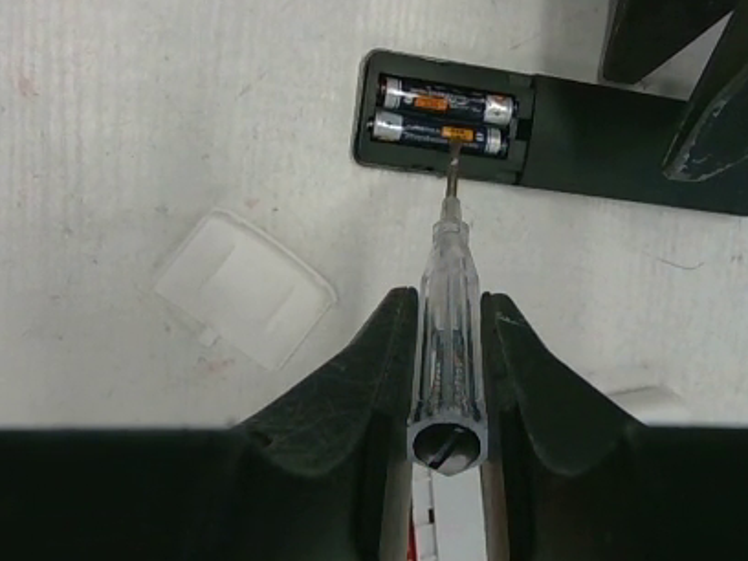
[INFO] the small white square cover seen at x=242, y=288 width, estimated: 3.4cm.
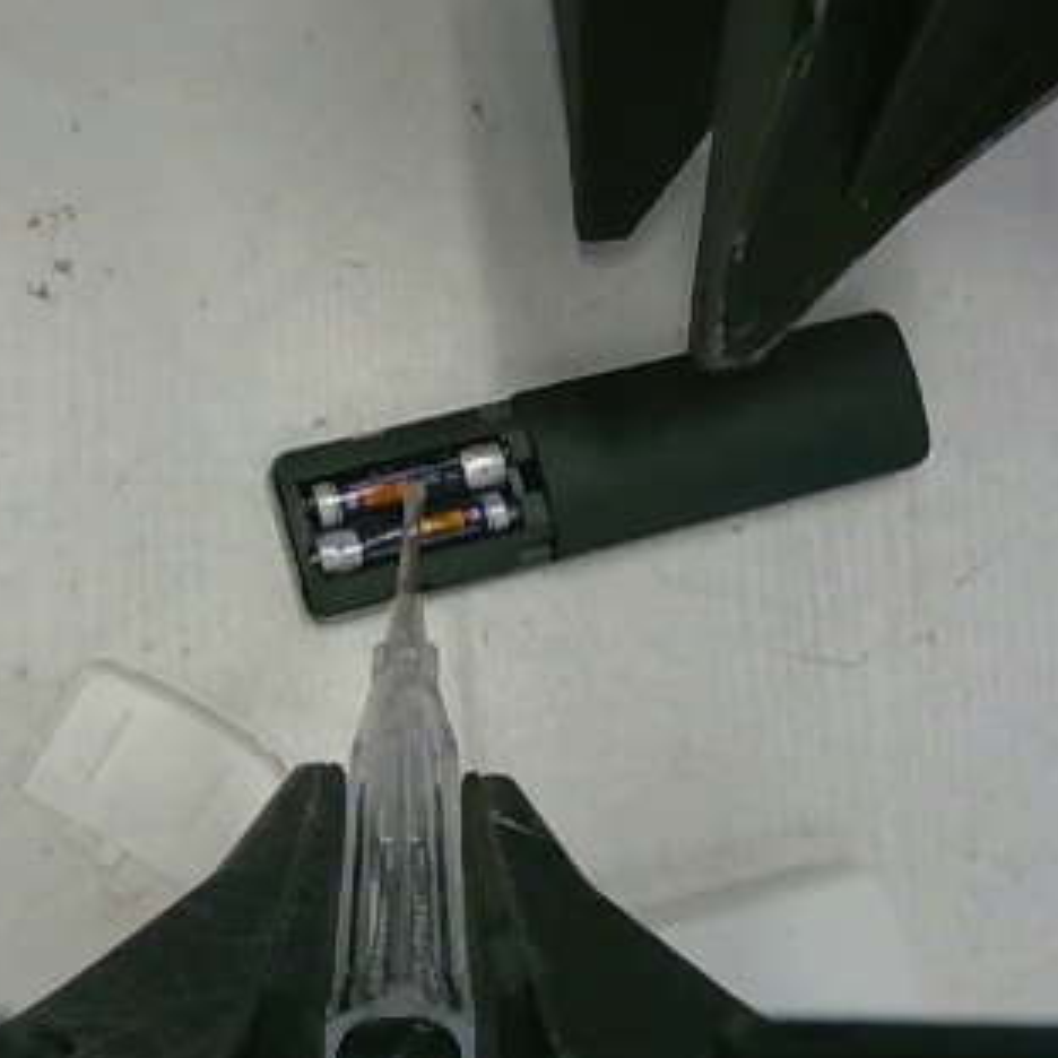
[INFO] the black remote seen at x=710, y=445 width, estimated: 3.8cm.
